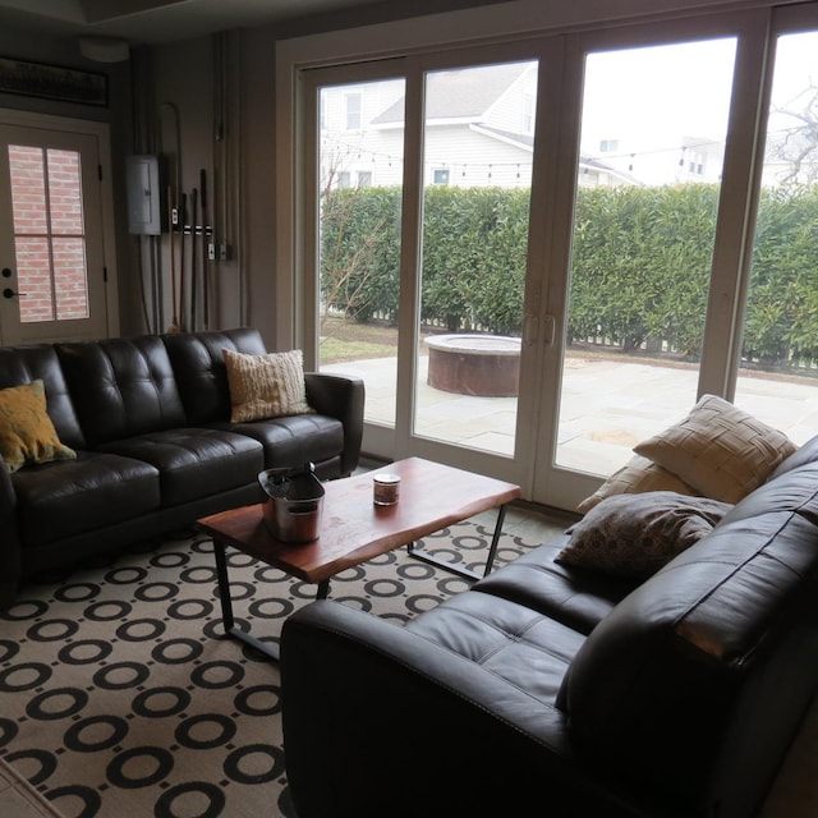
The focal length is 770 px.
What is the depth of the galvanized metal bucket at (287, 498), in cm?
236.7
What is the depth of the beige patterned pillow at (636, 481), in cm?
251.4
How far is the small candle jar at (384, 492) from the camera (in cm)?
272.7
